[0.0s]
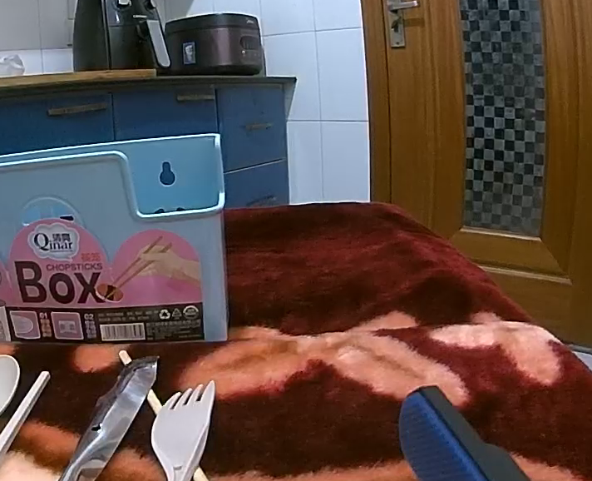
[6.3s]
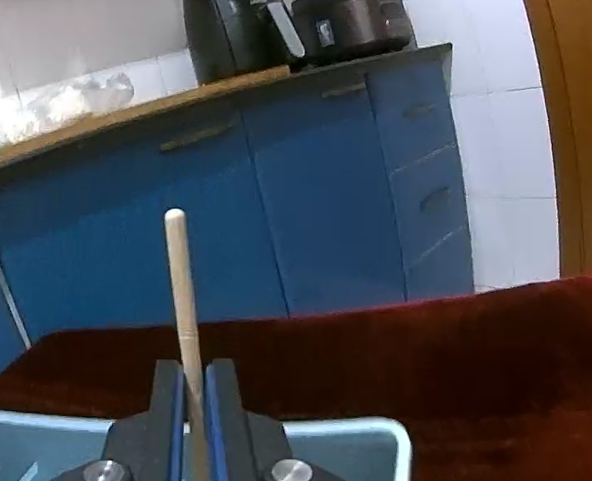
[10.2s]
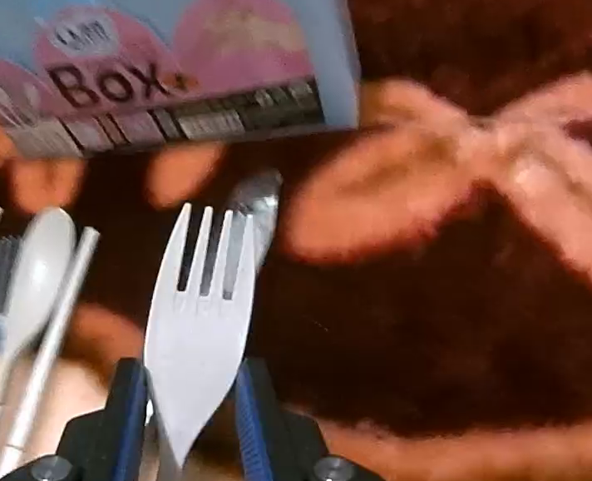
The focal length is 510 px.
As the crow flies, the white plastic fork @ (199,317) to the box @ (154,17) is 11.1 centimetres.
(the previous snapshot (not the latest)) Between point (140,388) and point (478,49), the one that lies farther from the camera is point (478,49).
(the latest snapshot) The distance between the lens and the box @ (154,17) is 16.8 centimetres.
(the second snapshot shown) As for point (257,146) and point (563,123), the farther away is point (563,123).
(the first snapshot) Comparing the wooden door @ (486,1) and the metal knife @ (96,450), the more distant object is the wooden door.
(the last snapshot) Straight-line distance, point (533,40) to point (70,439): 24.7 centimetres.
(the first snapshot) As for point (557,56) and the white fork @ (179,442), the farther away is point (557,56).
